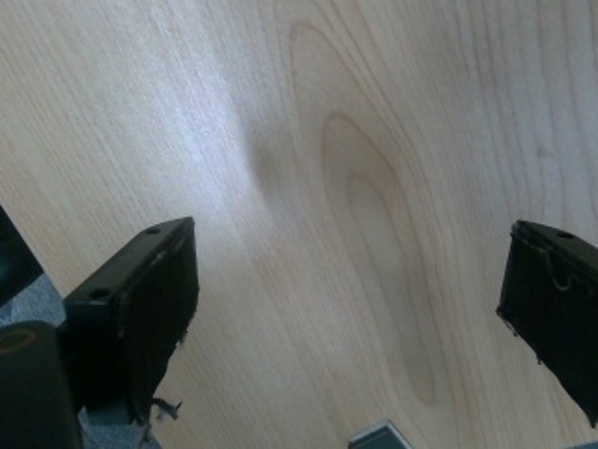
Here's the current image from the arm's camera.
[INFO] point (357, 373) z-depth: 16.6 cm
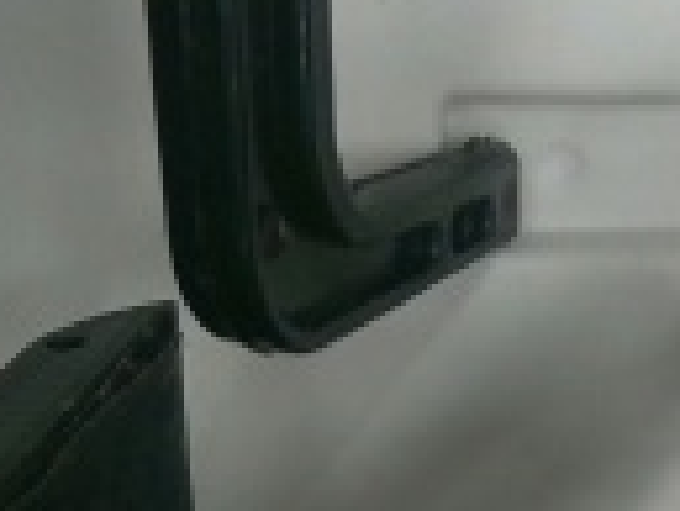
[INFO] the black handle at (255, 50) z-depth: 7.6 cm
